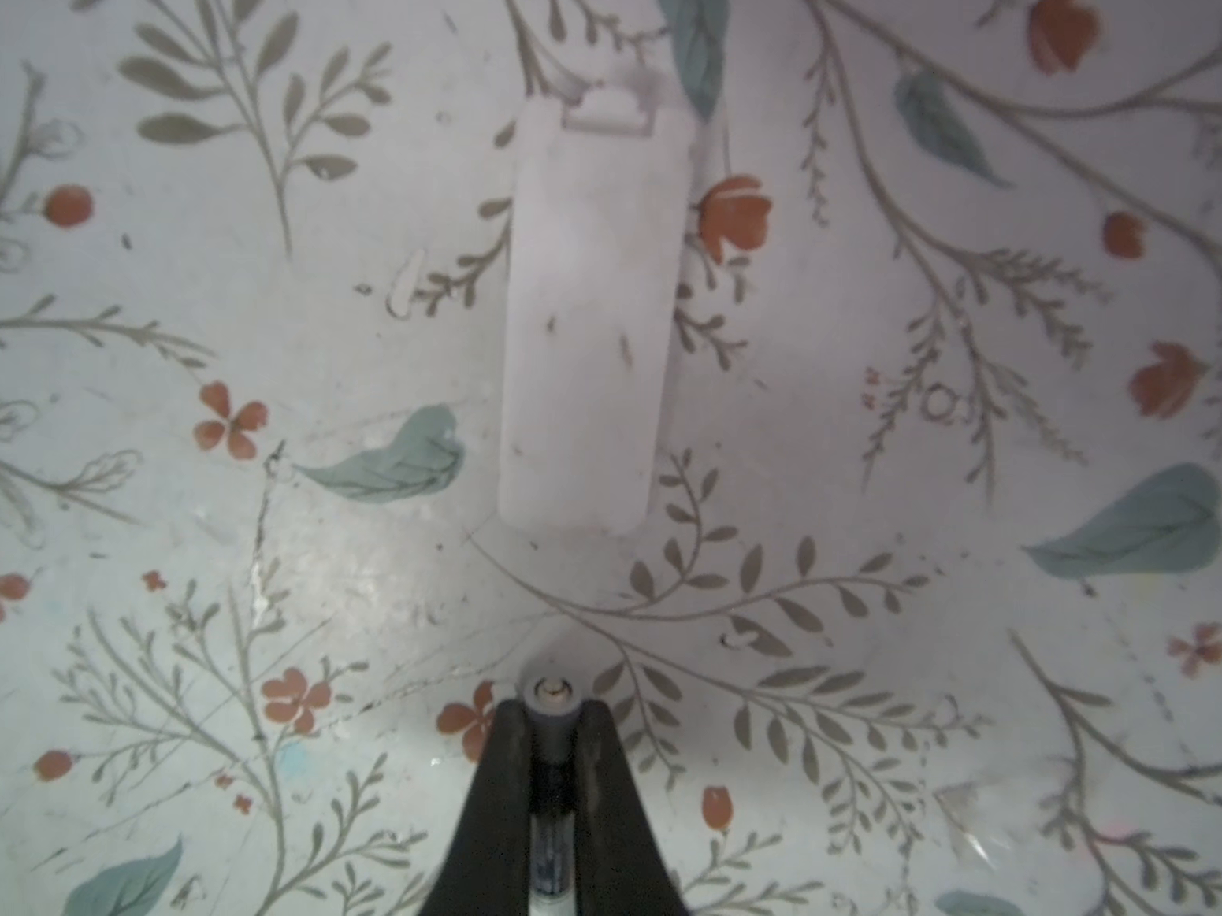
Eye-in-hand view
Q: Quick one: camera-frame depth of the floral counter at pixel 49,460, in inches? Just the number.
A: 3.6
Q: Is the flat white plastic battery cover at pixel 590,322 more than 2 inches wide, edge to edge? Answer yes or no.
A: no
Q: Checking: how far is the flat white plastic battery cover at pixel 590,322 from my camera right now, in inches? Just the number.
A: 3.1
